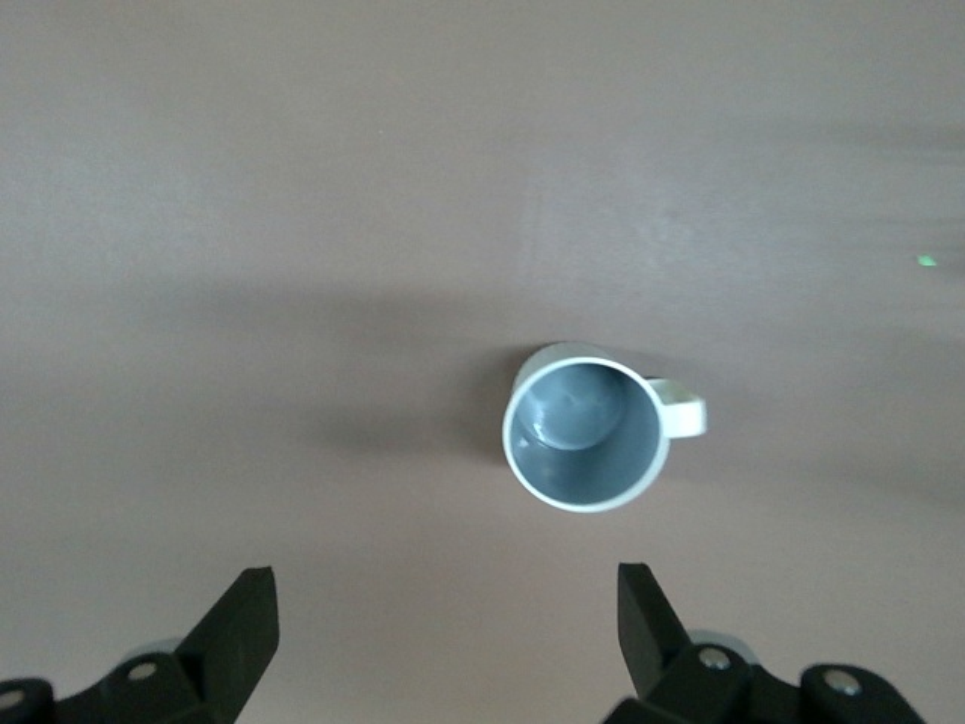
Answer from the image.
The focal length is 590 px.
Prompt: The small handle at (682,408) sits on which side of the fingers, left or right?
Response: Right, I think.

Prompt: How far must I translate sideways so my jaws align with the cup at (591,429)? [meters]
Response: Close to 0.082 m right.

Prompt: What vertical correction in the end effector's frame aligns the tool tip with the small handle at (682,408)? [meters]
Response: You'd move 0.021 m up.

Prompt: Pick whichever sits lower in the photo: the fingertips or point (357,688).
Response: Point (357,688) is lower in the photo.

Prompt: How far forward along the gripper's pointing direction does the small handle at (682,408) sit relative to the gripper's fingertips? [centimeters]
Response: Around 13.9 cm to go.

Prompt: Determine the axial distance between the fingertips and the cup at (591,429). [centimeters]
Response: 21.8 cm more.

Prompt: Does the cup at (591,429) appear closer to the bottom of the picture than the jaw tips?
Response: No.

